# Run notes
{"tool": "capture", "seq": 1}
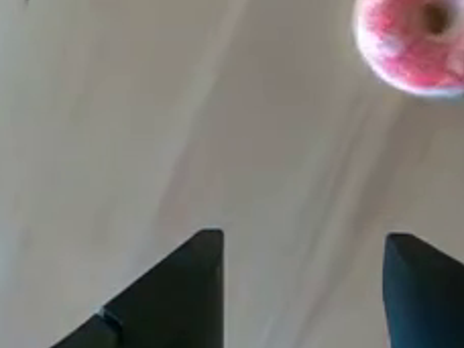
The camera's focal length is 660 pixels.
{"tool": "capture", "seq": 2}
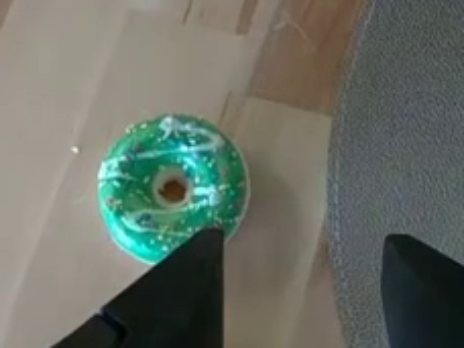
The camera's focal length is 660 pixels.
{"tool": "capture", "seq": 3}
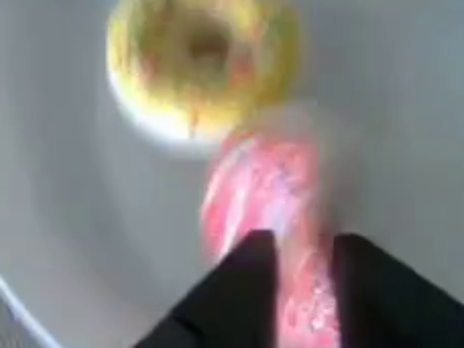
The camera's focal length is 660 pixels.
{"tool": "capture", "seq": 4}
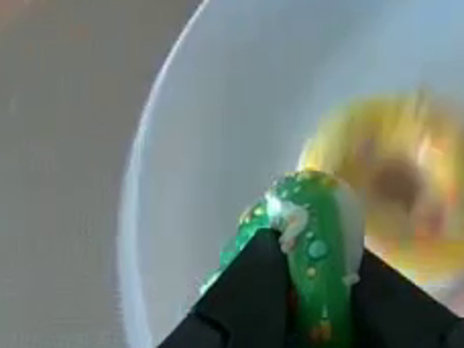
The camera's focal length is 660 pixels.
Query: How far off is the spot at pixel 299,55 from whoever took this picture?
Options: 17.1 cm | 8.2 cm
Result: 17.1 cm
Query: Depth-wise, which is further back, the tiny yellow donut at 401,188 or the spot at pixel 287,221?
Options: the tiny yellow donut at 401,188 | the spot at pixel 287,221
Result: the tiny yellow donut at 401,188
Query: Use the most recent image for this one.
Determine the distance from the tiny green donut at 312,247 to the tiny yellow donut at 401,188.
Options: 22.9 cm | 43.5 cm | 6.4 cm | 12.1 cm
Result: 6.4 cm
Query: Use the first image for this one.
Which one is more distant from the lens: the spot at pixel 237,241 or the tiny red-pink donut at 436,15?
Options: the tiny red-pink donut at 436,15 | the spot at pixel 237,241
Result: the spot at pixel 237,241
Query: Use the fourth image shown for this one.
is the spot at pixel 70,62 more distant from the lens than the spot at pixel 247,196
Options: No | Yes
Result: Yes
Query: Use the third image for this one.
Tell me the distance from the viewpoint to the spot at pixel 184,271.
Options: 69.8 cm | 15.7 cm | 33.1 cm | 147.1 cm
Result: 15.7 cm
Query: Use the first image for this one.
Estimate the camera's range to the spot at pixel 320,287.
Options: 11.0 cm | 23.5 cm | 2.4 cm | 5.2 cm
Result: 23.5 cm
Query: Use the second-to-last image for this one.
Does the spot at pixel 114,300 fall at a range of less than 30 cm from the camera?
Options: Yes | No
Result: Yes
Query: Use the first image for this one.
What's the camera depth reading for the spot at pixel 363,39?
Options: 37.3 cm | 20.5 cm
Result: 20.5 cm
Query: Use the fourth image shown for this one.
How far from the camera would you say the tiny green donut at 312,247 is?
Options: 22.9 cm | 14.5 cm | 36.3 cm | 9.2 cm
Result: 9.2 cm
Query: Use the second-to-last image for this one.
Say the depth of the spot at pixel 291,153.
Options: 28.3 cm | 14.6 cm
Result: 14.6 cm
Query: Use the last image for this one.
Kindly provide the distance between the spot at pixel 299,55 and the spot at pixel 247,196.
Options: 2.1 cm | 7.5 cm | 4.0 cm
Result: 4.0 cm
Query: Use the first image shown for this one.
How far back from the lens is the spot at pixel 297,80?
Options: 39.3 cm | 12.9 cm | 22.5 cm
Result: 22.5 cm
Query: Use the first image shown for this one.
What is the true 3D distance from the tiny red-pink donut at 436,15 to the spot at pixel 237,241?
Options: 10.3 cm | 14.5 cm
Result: 10.3 cm
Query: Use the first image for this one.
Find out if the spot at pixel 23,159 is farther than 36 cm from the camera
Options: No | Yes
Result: No
